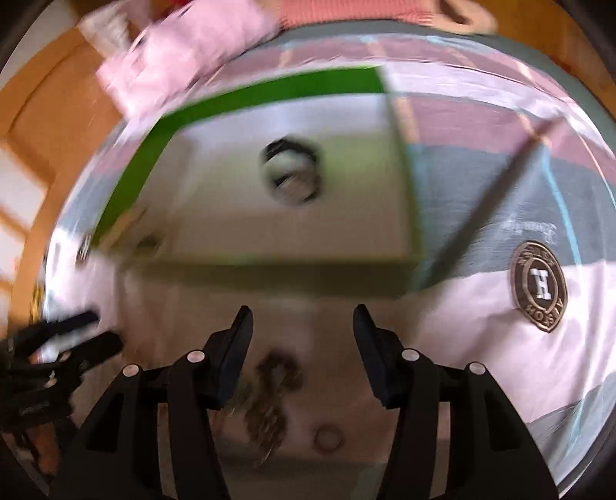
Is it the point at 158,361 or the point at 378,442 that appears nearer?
the point at 378,442

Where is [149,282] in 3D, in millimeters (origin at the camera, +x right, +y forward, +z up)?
(-165, 212, -34)

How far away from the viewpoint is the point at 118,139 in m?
0.455

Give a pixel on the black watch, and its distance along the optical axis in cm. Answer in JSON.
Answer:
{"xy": [292, 177], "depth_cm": 18.5}

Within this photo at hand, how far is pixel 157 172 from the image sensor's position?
0.248 metres

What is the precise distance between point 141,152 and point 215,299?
20.0 centimetres

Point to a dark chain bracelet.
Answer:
(277, 384)

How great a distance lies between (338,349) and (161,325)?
0.538 ft

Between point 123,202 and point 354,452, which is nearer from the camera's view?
point 354,452

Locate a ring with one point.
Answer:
(327, 439)

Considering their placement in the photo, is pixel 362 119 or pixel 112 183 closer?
pixel 362 119

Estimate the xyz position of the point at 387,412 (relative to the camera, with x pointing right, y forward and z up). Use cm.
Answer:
(5.5, 12.2, -10.6)

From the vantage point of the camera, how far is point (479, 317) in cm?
13.3

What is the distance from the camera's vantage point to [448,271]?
14.3cm

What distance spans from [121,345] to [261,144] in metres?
0.248

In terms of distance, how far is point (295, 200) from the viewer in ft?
0.689

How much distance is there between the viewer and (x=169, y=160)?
0.265 metres

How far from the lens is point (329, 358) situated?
14.8 cm

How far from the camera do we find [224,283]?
0.555 ft

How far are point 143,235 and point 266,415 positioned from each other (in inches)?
7.63
